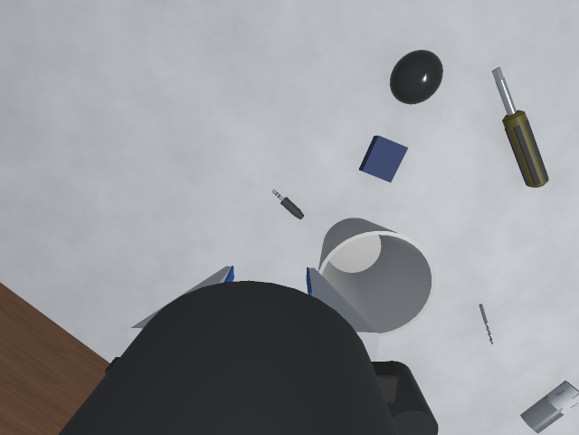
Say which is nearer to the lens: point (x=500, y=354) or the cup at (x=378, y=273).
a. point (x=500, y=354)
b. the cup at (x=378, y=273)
b
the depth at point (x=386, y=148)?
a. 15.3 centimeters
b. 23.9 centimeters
b
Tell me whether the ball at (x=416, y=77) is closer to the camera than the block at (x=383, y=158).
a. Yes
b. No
a
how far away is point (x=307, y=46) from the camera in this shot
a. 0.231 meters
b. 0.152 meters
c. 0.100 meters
a
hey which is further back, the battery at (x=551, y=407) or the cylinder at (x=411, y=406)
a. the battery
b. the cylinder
a
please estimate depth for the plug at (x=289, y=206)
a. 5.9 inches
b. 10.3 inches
b
